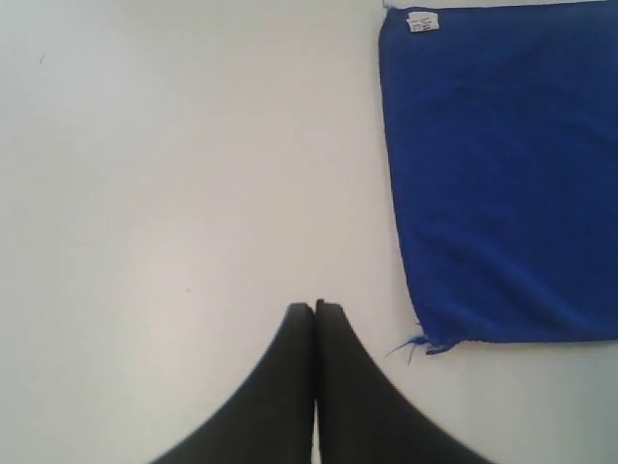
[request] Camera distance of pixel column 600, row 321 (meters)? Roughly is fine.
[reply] 0.36
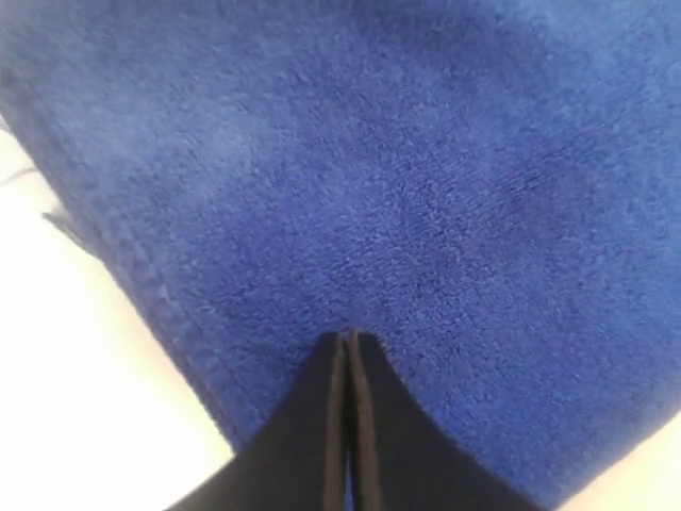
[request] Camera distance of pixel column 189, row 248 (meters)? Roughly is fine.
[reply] 0.11
